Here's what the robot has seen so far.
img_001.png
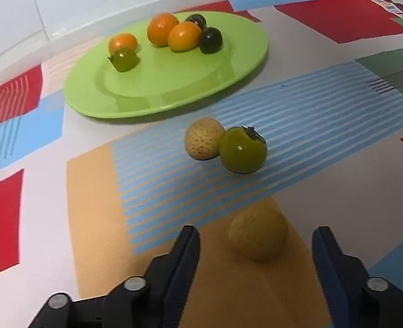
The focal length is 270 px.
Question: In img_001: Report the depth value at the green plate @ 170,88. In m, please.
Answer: 0.238

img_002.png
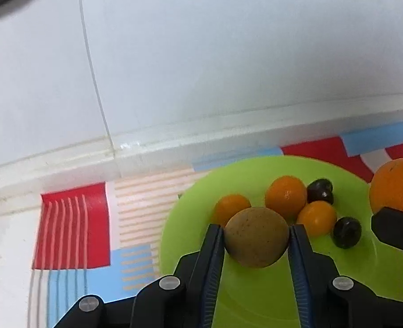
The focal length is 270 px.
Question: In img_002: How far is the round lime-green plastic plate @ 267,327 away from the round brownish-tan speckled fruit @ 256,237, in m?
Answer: 0.111

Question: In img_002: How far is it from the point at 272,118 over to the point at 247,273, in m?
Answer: 0.178

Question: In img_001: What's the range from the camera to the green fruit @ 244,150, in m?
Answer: 0.154

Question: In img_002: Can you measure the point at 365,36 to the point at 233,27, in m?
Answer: 0.166

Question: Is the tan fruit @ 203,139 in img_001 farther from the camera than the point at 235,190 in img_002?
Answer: no

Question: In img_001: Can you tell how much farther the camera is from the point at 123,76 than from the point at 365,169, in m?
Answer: 0.116

